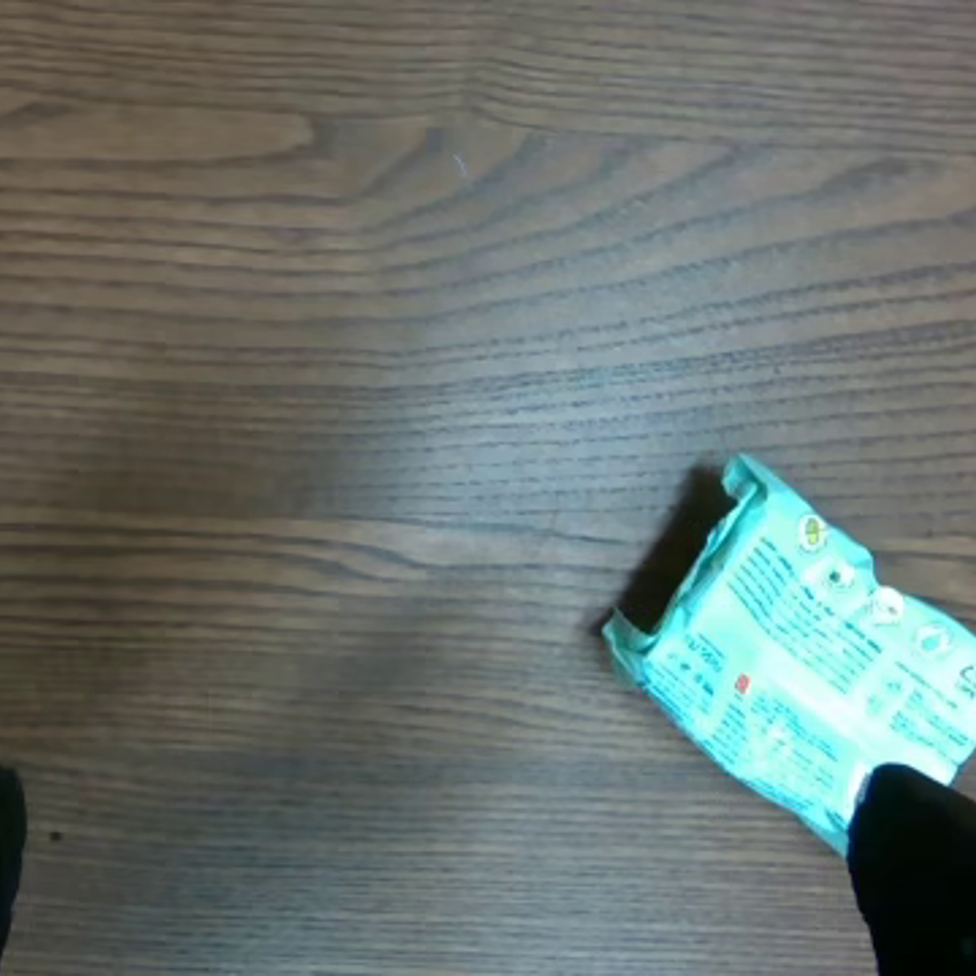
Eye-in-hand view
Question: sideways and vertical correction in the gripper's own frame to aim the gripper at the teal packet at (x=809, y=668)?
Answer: Right: 109 millimeters, down: 83 millimeters

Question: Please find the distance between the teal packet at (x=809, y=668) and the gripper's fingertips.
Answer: Roughly 190 millimeters

